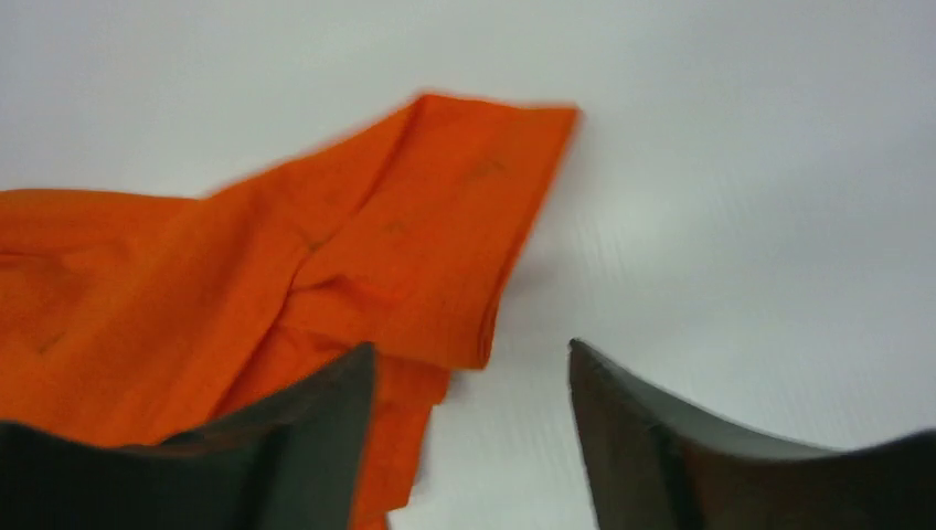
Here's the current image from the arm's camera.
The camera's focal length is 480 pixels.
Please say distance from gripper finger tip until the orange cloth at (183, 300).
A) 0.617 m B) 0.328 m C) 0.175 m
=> C)
